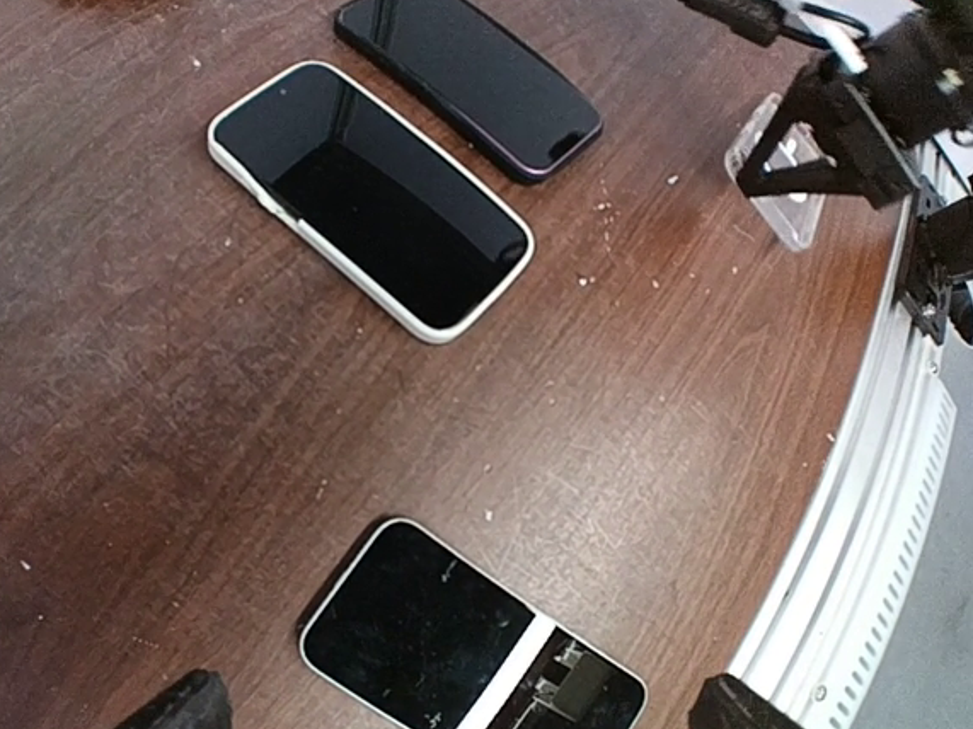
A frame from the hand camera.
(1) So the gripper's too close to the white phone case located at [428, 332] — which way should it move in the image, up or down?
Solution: down
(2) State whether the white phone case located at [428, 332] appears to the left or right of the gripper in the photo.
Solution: left
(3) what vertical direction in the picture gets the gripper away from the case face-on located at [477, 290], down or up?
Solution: down
